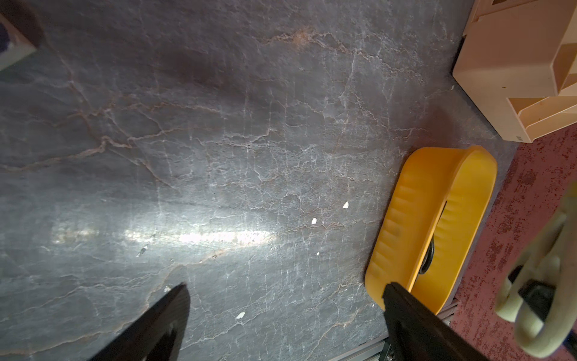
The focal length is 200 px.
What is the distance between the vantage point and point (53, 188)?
11.2cm

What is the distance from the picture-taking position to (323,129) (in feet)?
0.646

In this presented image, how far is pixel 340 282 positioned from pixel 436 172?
0.177 m

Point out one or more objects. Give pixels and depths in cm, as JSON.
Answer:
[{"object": "box", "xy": [406, 219], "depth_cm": 25.7}]

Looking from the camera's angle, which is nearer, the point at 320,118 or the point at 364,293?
the point at 320,118

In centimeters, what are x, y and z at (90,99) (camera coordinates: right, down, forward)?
(-10.7, -4.1, 11.0)

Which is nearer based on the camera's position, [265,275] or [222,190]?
[222,190]

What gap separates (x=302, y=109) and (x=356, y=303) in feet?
0.953

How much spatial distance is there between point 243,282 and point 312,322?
0.136 metres

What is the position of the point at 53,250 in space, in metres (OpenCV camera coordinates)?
(-0.136, 0.039, 0.118)

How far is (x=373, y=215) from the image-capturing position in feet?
0.912

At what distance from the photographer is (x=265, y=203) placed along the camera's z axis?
0.184 metres

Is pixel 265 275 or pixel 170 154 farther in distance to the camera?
pixel 265 275

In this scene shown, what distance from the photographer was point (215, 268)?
0.176 metres

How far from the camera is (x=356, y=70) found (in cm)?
19.9

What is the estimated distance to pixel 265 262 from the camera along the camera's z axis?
0.202 m

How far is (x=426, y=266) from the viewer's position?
0.342 meters

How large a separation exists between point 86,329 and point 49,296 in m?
0.033
